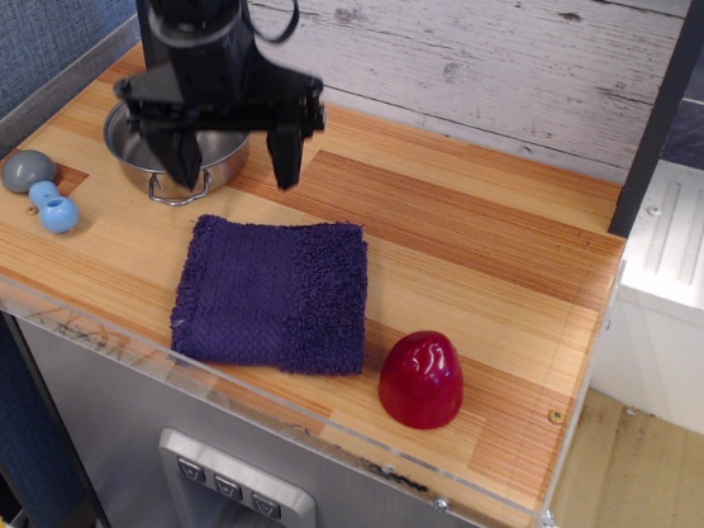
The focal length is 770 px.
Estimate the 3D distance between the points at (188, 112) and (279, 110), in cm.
4.8
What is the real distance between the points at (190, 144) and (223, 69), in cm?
8.0
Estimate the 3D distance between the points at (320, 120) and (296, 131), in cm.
1.4
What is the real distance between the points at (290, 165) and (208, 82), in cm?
6.4
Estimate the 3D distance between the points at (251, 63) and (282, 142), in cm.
4.1
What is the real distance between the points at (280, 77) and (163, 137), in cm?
6.6
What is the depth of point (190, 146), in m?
0.415
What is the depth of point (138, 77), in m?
0.377
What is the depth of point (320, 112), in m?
0.375
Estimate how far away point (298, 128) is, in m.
0.370
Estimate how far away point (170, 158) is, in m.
0.396
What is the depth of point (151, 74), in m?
0.378
